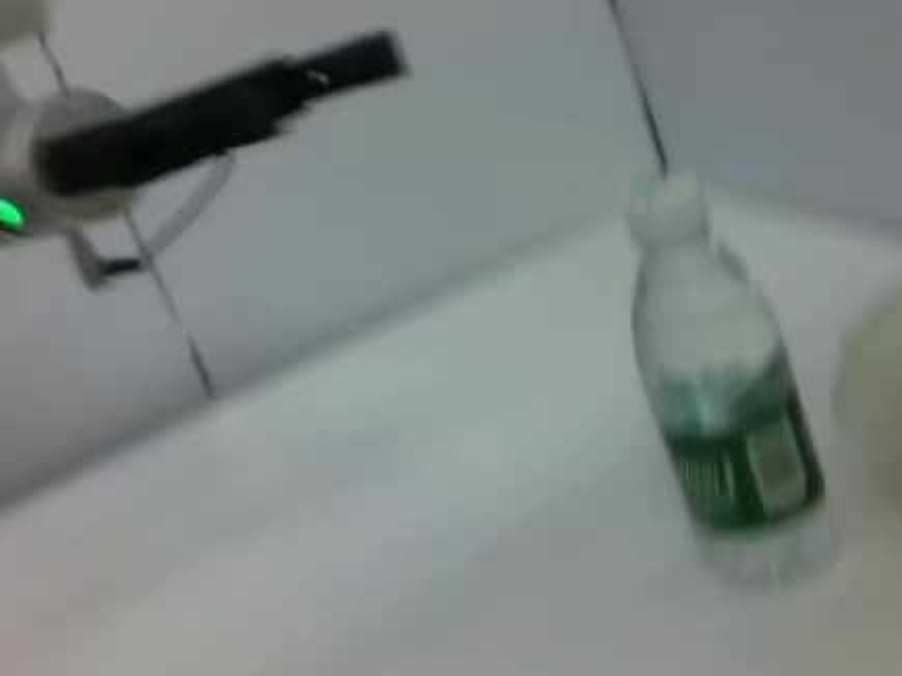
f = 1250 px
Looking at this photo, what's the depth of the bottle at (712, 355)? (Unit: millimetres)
approx. 484 mm
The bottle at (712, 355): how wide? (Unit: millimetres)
approx. 55 mm
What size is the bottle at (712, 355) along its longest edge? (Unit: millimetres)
approx. 177 mm
